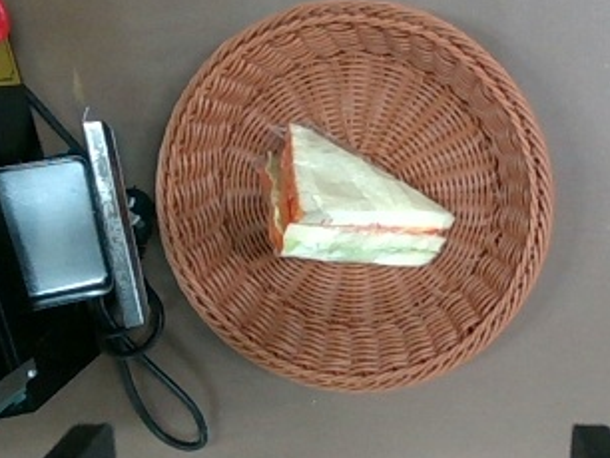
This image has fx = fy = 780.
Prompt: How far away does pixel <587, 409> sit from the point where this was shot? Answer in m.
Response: Depth: 0.628 m.

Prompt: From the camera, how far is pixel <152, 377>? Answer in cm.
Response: It's about 68.5 cm away.

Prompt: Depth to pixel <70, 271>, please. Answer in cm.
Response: Depth: 61.5 cm.

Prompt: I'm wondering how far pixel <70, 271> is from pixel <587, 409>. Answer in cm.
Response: 42.7 cm

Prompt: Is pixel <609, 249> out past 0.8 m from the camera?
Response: No

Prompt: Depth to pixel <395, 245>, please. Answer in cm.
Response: It's 55.8 cm away.

